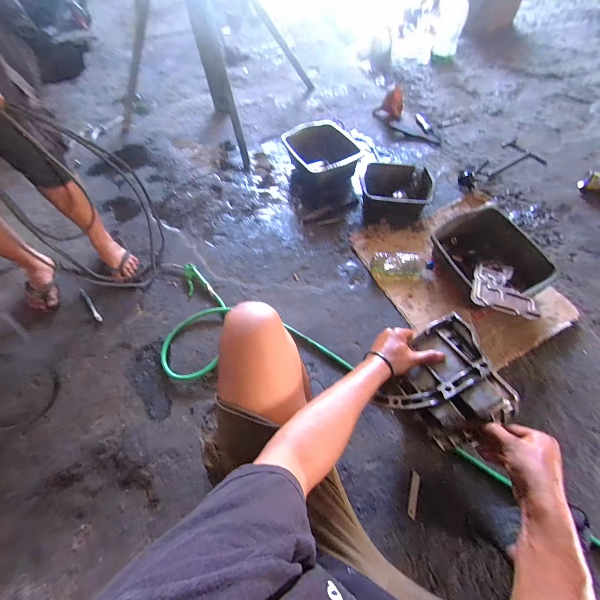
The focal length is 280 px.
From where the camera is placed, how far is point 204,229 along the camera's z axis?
1210 millimetres

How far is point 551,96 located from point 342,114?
40.28 inches

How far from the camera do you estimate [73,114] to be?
1.653m

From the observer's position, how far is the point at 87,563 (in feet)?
2.310

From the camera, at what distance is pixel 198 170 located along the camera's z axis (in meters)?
1.403

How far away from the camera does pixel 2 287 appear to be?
1.045m

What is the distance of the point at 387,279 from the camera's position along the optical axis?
1028mm

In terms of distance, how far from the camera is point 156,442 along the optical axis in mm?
809

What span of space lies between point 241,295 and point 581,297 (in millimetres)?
1167

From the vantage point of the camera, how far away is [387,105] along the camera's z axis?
1497 millimetres

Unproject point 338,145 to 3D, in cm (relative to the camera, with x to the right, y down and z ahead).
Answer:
(16.1, -64.5, 118.7)

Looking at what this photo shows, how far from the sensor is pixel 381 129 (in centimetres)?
147.8

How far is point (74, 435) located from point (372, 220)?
1.204 meters

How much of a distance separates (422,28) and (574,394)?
2.412 m

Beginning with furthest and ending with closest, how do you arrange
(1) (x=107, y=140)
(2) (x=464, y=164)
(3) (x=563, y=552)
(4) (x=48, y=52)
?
1. (4) (x=48, y=52)
2. (1) (x=107, y=140)
3. (2) (x=464, y=164)
4. (3) (x=563, y=552)

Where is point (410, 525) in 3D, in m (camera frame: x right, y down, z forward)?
(0.277, 0.565, 0.711)

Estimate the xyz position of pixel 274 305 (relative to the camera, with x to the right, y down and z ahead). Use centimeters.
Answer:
(-9.0, 1.9, 99.3)

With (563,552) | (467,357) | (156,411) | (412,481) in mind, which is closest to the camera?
(563,552)

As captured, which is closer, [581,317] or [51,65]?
[581,317]

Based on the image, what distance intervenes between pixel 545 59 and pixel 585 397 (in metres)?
2.108

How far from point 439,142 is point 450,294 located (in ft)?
3.027

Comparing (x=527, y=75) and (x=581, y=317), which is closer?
(x=581, y=317)
